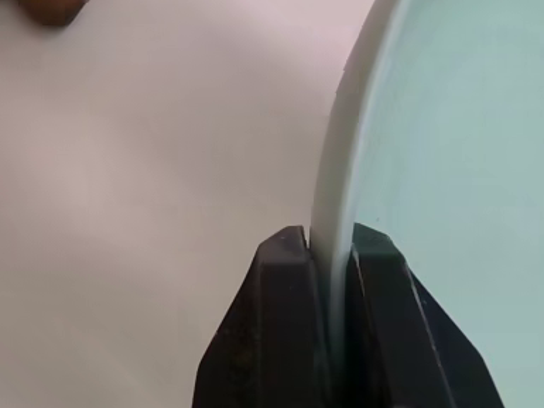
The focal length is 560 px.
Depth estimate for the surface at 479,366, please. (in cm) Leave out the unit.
6.8
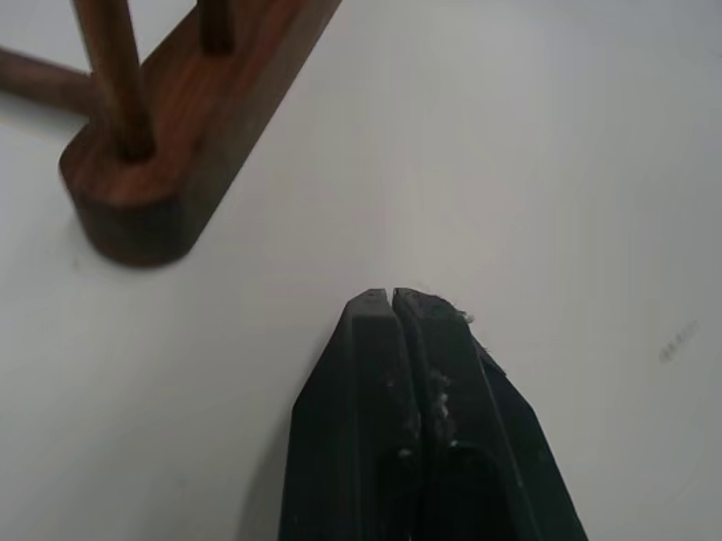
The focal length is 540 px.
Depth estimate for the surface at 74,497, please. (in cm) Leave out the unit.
8.6
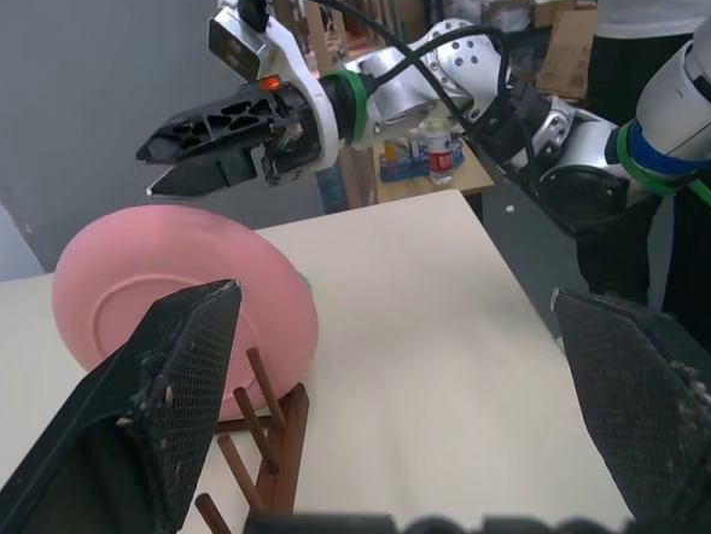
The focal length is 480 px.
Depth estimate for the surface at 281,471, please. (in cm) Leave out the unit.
32.0
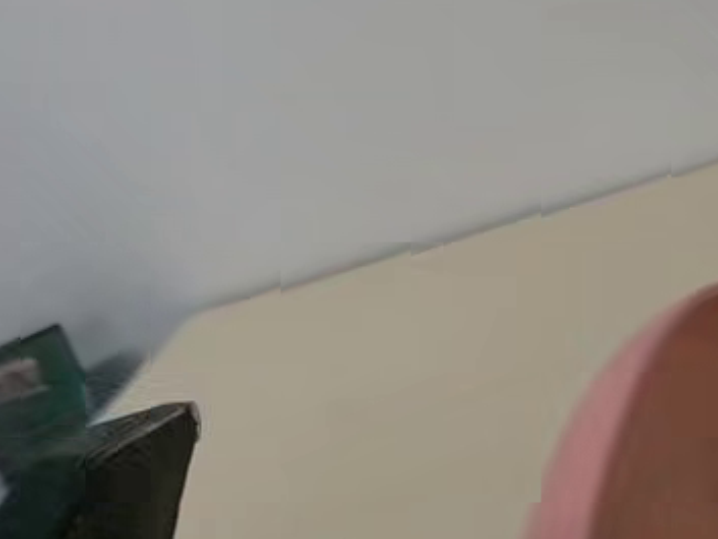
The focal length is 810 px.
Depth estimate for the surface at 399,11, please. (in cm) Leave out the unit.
61.1
